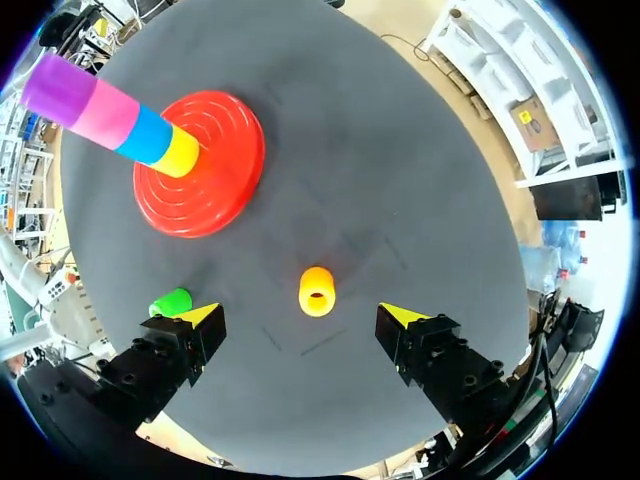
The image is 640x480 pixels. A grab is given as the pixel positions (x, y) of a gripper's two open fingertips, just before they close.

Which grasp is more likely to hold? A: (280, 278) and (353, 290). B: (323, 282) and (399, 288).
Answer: A

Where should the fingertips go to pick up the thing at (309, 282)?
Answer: [[289, 285], [344, 288]]

